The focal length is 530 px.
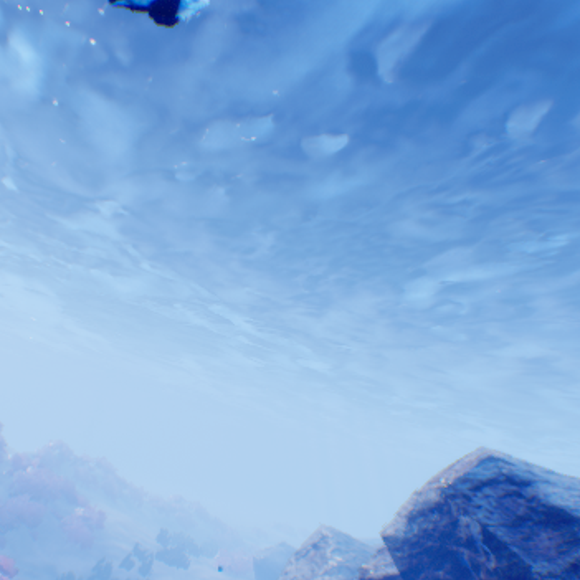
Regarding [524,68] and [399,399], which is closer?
[524,68]

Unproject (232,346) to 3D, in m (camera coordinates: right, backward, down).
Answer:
(-4.48, -38.92, 4.32)

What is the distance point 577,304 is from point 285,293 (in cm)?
1163

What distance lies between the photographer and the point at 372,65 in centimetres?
1158

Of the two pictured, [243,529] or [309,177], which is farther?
[243,529]

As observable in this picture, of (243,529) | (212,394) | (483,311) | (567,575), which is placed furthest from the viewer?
(212,394)

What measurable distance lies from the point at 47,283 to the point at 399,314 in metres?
22.6

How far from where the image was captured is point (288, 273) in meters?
23.1

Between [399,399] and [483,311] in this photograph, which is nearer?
[483,311]

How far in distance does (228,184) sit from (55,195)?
8.07 metres

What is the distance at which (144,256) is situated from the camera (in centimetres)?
2484

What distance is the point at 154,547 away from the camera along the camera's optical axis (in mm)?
21186

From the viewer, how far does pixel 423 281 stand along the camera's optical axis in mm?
21078

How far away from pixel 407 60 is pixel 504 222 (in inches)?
261

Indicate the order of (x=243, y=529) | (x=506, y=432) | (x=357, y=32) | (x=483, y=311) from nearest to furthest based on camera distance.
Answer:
(x=357, y=32), (x=483, y=311), (x=243, y=529), (x=506, y=432)

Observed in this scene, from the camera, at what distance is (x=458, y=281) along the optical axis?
20.5 m

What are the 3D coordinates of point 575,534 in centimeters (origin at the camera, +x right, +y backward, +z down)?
(270, -526, 238)

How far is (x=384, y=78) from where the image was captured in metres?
11.9

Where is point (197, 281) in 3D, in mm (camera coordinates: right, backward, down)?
(-4826, -26651, -323)

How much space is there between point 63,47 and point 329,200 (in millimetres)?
8368

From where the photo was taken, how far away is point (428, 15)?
10.3 metres

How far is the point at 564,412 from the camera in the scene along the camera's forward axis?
3566 cm

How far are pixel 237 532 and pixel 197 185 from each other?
26.0 metres
